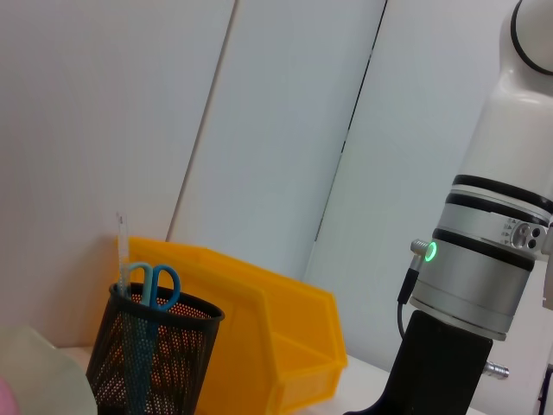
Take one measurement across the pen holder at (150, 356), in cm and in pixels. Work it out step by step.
Real span ≈ 7.6 cm
Edges: (96, 341), (205, 372)
Span in pixels = √((205 - 96)² + (372 - 341)²) = 113 px
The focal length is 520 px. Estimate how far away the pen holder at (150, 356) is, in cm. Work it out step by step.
Distance = focal length · real span / span in pixels = 520 · 7.6 / 113 = 35.0 cm
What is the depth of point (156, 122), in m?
0.54
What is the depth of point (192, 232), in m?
0.64
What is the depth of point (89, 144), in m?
0.48
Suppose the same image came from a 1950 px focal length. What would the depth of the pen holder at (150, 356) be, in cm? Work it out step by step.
Distance = focal length · real span / span in pixels = 1950 · 7.6 / 113 = 131.2 cm
